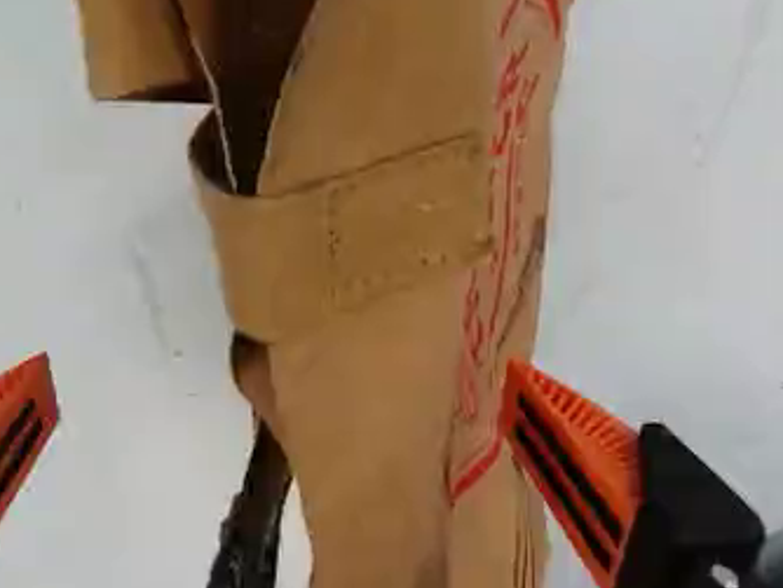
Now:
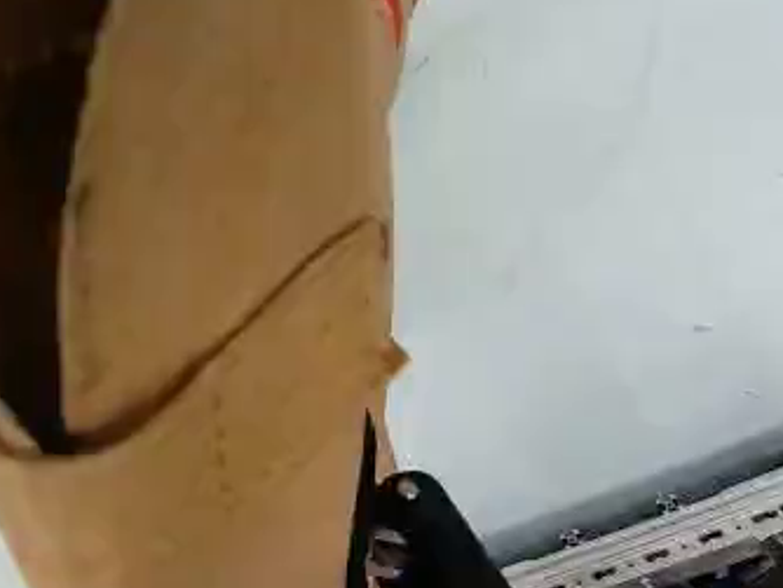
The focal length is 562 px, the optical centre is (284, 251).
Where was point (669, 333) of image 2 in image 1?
[752, 393]
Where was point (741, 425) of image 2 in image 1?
out of view
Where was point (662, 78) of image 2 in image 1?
[767, 69]
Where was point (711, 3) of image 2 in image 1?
out of view
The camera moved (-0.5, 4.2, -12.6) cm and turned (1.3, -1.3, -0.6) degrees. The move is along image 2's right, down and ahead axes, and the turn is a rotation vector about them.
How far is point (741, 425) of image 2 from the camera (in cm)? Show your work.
In image 1: out of view, so can't triangulate
Depth ≈ 56.7 cm
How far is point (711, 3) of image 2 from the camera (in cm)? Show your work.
In image 1: out of view, so can't triangulate
Depth ≈ 45.0 cm
